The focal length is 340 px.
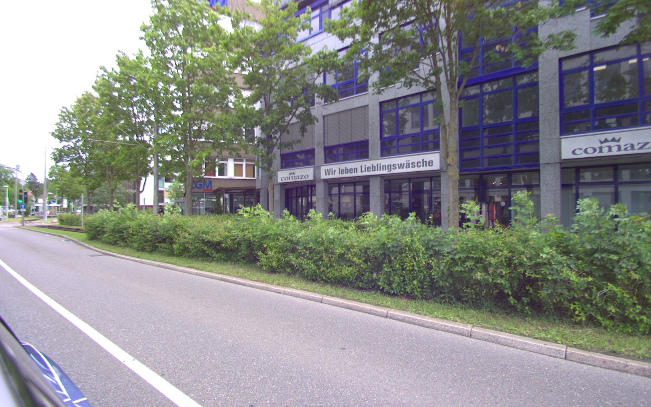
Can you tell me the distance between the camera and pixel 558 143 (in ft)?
40.0

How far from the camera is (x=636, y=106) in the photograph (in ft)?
36.0

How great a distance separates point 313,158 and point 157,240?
1095cm

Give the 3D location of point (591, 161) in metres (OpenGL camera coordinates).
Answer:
(10.34, 1.50, -12.89)

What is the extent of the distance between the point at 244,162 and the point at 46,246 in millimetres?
18662

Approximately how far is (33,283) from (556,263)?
9.60 metres

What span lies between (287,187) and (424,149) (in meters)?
12.7

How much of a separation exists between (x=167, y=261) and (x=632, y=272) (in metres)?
9.97

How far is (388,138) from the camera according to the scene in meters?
16.9

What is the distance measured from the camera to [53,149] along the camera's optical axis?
35.0 metres

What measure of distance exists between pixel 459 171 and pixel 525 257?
686 centimetres

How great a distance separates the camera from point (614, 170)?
13.4m

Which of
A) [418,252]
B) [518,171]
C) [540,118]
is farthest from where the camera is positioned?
[518,171]

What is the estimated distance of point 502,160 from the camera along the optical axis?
549 inches

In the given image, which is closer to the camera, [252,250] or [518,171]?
[252,250]

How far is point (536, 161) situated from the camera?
13146 millimetres

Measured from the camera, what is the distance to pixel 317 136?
1987 centimetres

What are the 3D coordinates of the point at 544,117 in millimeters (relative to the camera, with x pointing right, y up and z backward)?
(8233, 3024, -12463)

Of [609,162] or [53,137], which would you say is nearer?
[609,162]

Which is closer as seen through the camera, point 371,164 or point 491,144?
point 491,144

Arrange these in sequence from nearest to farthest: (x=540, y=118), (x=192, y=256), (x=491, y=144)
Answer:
1. (x=192, y=256)
2. (x=540, y=118)
3. (x=491, y=144)

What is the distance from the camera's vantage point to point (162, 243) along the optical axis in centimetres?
1118

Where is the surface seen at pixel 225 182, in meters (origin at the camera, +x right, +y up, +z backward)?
(-8.93, 1.79, -31.90)
